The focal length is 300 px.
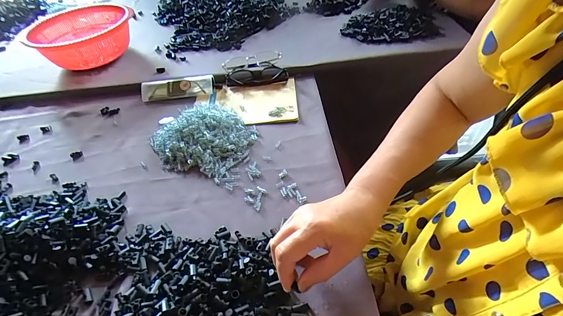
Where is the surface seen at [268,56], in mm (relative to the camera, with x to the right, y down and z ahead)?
(-28, -230, 681)

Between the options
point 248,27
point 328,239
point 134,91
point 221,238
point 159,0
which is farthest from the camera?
point 159,0

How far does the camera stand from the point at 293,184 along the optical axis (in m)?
0.46

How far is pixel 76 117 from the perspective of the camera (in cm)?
64.7

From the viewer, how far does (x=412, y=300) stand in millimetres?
401

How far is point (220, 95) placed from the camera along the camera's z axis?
0.66 meters

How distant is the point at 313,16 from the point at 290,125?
1.486ft

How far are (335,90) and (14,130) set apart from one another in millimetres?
707

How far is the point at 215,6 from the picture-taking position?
888mm

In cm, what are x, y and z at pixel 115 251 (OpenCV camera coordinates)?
(-21.8, 12.4, 39.8)

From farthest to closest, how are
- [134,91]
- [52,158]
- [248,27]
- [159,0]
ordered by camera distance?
[159,0] > [248,27] > [134,91] > [52,158]

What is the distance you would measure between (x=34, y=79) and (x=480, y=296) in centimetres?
98.2

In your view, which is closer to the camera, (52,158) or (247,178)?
(247,178)

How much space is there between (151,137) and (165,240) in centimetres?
23.3

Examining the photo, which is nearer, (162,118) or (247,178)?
(247,178)

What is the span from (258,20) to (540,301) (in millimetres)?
801

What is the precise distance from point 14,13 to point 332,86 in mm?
1080

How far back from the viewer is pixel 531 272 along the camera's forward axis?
0.772 feet

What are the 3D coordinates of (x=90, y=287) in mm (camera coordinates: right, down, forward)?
(-244, 165, 386)

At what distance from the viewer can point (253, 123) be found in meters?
0.57

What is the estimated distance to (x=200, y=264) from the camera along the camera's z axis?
370 mm

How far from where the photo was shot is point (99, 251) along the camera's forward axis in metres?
0.40
